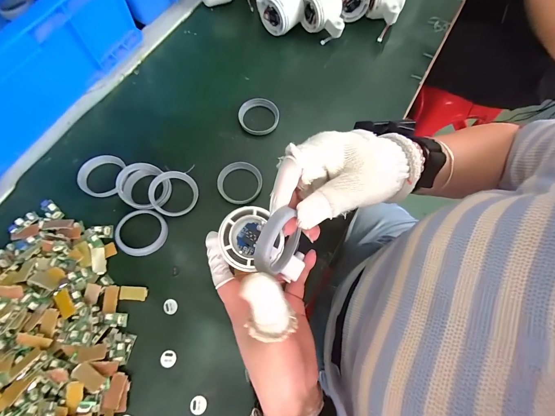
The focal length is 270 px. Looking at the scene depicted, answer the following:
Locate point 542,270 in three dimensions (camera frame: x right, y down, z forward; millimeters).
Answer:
(172, 41, 178)

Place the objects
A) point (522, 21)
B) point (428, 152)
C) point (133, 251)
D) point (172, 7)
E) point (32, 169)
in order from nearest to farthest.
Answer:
point (428, 152), point (133, 251), point (32, 169), point (172, 7), point (522, 21)

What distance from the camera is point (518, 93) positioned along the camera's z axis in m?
0.768

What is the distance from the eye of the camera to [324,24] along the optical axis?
0.450 meters

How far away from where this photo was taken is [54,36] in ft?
1.108

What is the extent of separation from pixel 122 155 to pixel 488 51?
87.1 cm

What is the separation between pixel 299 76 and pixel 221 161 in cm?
22.9

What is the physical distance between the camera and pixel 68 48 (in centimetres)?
36.2

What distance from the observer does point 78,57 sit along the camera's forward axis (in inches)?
14.87

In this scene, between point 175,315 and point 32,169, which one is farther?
point 32,169

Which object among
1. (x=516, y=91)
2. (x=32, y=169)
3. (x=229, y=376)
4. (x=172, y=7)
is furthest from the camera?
(x=516, y=91)

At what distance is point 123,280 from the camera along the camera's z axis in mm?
329

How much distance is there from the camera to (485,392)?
0.175m

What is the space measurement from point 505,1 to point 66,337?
3.236 ft

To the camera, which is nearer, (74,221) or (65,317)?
(65,317)

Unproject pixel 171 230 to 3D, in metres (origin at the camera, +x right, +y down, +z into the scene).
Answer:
(-0.136, 0.029, 0.351)

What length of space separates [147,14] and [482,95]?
35.00 inches

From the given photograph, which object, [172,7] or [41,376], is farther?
[172,7]

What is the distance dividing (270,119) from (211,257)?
248 millimetres

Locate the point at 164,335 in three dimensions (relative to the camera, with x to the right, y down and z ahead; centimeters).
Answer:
(-12.9, 14.5, 31.2)

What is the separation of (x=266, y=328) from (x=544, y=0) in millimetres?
850

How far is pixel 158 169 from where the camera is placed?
369 mm

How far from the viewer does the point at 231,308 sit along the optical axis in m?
0.246
